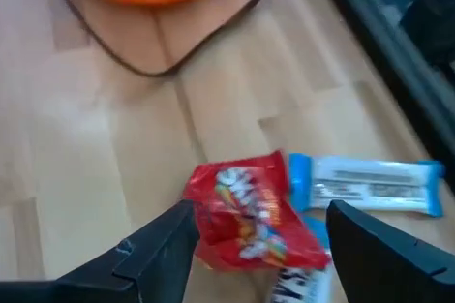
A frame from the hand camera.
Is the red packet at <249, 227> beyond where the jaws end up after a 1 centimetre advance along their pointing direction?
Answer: yes
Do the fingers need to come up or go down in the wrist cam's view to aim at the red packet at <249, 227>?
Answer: down
